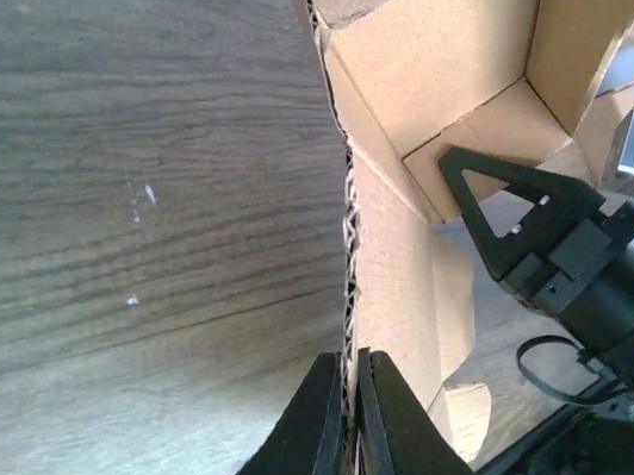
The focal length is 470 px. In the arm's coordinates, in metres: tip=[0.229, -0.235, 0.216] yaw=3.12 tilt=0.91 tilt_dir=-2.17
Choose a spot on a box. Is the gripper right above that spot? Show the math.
Box: at (453, 37)
Going straight down, the gripper lands at: (142, 359)
Error right in the image ≈ 0.074 m
Error up in the image ≈ 0.132 m
Image right, in the arm's axes = (cos(yaw), sin(yaw)) = (cos(3.12), sin(3.12)) = (-1.000, 0.022)
Image up, in the arm's axes = (-sin(yaw), cos(yaw)) = (-0.022, -1.000)
Move = error right · image right + error up · image up = 0.074 · (-1.000, 0.022) + 0.132 · (-0.022, -1.000) = (-0.077, -0.130) m
Target = tip + move = (0.229, -0.235) + (-0.077, -0.130) = (0.152, -0.365) m
Distance to move = √((-0.077)² + (-0.130)²) = 0.151 m
Lined up (within 0.02 m)? 0.151 ≥ 0.02, so no
